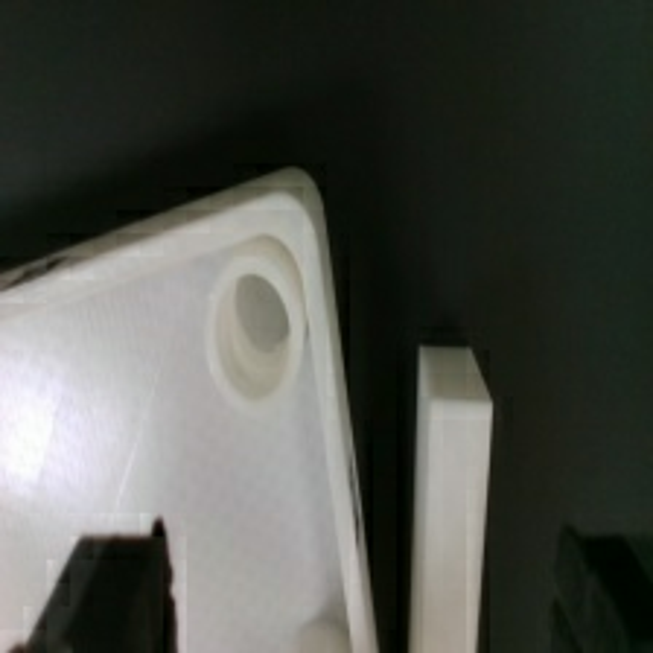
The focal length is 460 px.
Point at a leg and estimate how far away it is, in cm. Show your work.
Position in the image: (447, 482)
Edge pixels: (416, 498), (486, 500)
Size in the image = sqrt((486 - 416)**2 + (500 - 498)**2) = 70 px
Real size ~ 2.4 cm
Distance from the camera = focal length * real size / size in the image = 460 * 2.4 / 70 = 15.8 cm
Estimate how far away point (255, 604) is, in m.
0.205
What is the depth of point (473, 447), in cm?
15.9
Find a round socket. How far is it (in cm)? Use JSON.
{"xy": [257, 316], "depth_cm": 17.7}
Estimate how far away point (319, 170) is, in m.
0.173
